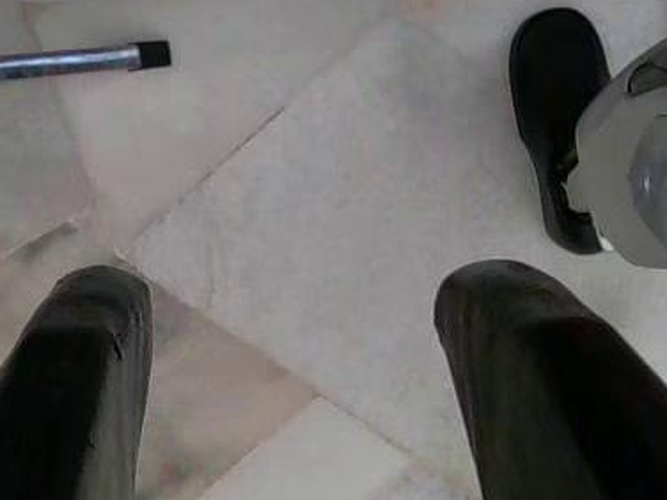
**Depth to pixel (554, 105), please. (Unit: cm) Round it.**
58 cm

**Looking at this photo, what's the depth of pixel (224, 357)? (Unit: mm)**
685 mm

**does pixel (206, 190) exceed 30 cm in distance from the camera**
yes

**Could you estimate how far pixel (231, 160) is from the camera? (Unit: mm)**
635 mm

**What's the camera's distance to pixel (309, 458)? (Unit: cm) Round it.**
71 cm

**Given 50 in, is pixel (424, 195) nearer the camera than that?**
yes

